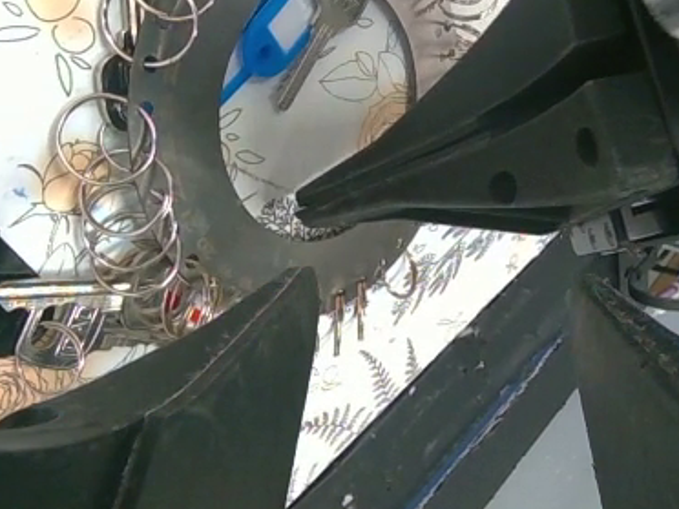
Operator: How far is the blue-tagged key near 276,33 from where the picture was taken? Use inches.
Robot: 8.1
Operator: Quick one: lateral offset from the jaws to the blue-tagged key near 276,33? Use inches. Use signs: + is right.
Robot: -1.9
